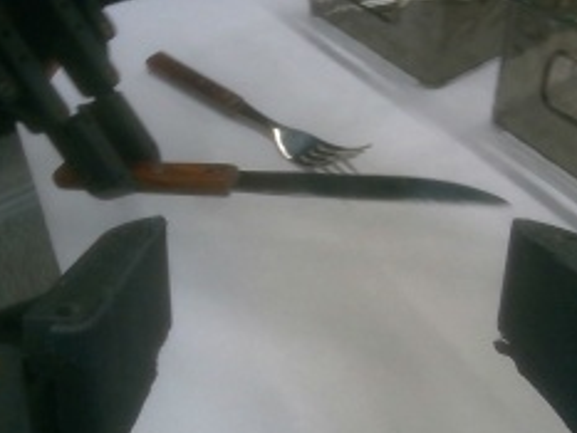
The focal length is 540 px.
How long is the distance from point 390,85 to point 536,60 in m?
0.104

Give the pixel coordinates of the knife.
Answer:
(320, 181)

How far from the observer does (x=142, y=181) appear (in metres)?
0.244

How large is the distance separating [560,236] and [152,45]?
38.9 cm

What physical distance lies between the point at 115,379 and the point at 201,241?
8.01 inches

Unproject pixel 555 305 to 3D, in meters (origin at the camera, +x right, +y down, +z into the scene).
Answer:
(0.042, 0.014, 0.084)

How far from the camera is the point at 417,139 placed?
30.8 cm

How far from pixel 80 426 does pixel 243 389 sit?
0.508 ft

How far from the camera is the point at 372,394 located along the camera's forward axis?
0.208 metres

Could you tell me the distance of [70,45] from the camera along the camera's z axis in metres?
0.233

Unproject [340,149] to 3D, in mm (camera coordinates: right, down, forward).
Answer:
(30, -38, 310)

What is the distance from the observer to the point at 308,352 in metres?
0.224

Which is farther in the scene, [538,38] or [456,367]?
[538,38]

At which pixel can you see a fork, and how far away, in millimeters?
(258, 124), 335 millimeters

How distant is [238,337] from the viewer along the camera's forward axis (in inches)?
9.17

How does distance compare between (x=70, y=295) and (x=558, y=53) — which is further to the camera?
(x=558, y=53)

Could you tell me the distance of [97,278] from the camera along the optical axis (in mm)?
76

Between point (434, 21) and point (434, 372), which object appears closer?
point (434, 372)

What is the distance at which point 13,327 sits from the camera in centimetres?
34.5
